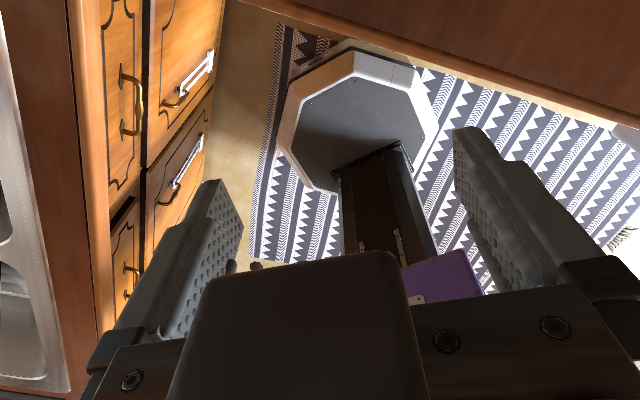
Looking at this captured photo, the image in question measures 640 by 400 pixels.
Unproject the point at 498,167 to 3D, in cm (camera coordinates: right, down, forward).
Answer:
(5.6, -1.0, 11.5)

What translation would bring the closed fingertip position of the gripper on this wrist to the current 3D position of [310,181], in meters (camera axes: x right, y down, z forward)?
(-0.040, -0.055, 1.089)

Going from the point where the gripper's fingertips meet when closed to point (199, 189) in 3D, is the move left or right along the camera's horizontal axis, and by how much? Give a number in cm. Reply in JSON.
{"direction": "left", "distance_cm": 5.7}

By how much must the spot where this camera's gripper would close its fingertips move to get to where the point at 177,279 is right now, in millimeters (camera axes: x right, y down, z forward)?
(-51, 31, -47)

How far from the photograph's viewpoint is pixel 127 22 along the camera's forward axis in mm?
524

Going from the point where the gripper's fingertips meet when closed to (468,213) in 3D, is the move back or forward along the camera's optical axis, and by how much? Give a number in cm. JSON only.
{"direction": "back", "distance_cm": 1.9}

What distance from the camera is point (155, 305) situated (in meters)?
0.103

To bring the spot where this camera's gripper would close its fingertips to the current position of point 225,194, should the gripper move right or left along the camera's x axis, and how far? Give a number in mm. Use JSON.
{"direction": "left", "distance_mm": 48}

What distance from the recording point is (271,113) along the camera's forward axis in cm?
137.3

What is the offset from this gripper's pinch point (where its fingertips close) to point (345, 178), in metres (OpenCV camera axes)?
(0.072, -0.060, 1.003)

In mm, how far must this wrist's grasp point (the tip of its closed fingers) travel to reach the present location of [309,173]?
1074

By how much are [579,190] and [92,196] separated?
1.746m

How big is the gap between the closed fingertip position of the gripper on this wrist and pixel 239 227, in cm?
4.9

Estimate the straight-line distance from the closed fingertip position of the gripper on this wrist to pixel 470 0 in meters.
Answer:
0.287

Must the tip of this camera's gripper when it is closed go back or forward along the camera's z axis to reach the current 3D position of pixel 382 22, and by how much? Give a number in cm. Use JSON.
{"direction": "forward", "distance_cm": 19.6}

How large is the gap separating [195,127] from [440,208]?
3.480ft

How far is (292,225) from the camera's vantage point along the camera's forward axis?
66.16 inches

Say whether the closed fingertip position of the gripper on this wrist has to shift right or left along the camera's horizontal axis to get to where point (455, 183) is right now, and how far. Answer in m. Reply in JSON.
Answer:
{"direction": "right", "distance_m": 0.047}

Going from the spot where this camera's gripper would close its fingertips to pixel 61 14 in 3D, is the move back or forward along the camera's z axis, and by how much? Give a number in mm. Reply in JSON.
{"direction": "forward", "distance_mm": 196}

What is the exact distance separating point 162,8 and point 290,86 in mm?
517
